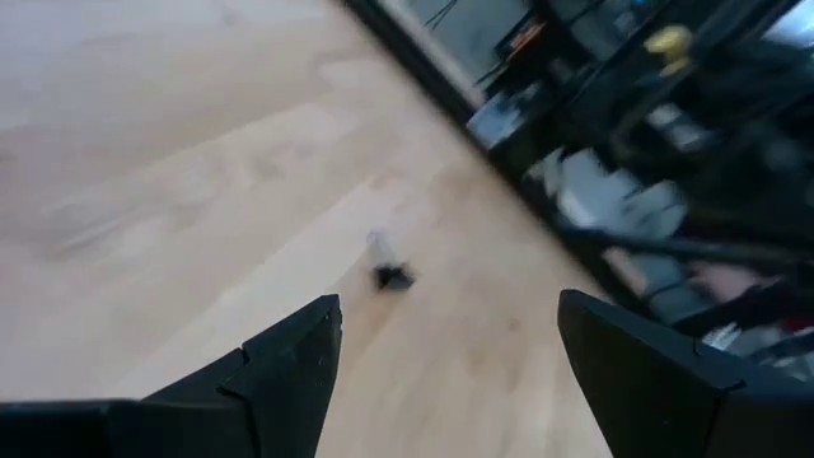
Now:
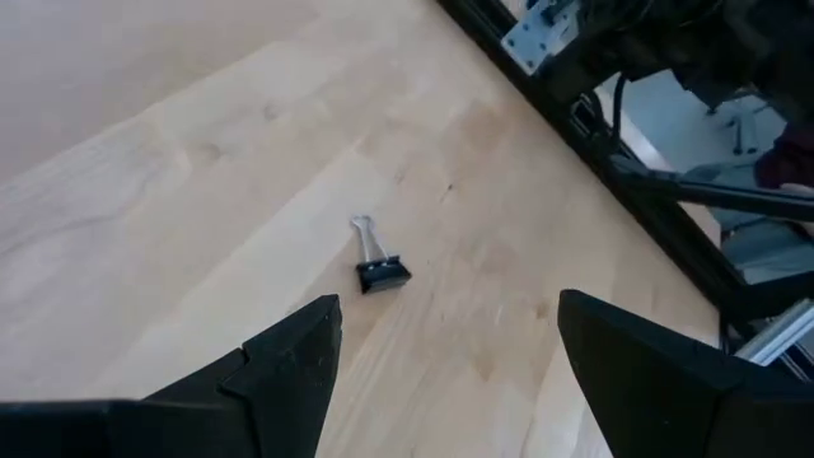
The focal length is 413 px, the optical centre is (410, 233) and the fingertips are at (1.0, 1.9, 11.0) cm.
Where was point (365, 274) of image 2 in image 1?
[380, 275]
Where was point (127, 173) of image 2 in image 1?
[208, 179]
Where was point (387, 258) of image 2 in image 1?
[393, 267]
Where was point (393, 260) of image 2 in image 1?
[397, 269]
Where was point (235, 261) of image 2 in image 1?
[283, 254]
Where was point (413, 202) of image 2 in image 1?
[411, 229]
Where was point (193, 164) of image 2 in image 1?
[253, 179]
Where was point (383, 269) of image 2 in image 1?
[391, 274]
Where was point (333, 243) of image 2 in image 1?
[354, 250]
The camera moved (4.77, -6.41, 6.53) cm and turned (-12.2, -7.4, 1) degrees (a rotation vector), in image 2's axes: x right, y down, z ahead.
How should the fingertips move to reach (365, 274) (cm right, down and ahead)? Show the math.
In image 1: (380, 275)
Lens distortion: small
Corrected for the turn = (380, 275) rotated by (12.2, 7.4, -1) degrees = (434, 187)
Disparity in y = 187 - 274 = -87 px
Pixels from centre = 187 - 233 = -46 px
Depth = (focal length * move down - pixels from centre * move ahead) / disparity = (413 * (-6.41) - (-46) * 6.53) / (-87) = (-2647.33 - (-300.38)) / (-87) = -2346.95 / (-87) = 27.0 cm
Right of the camera = (x - centre x) * depth / focal length = (365 - 410) * 27.0 / 413 = -2.9 cm
Down from the camera = (y - centre y) * depth / focal length = (274 - 233) * 27.0 / 413 = 2.7 cm
From the fingertips = (right, down, depth) - fingertips = (-2.9, 2.7, 27.0) - (1.0, 1.9, 11.0) = (-3.9, 0.8, 16.0) cm
If I closed now, would that point be between the fingertips? no
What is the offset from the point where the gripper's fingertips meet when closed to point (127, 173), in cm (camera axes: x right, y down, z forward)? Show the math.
In image 1: (208, 179)
Lens distortion: small
Corrected for the turn = (208, 179) rotated by (12.2, 7.4, -1) degrees = (261, 94)
Disparity in x = 261 - 127 = 134 px
Pixels from centre = 261 - 410 = -149 px
Depth = (focal length * move right - pixels from centre * move ahead) / disparity = (413 * 4.77 - (-149) * 6.53) / 134 = (1970.01 - (-972.97)) / 134 = 2942.98 / 134 = 22.0 cm
Right of the camera ≈ -15.3 cm
Down from the camera ≈ -3.2 cm
From the fingertips = (right, down, depth) - fingertips = (-15.3, -3.2, 22.0) - (1.0, 1.9, 11.0) = (-16.3, -5.1, 11.0) cm
If I closed now, would that point be between the fingertips? no
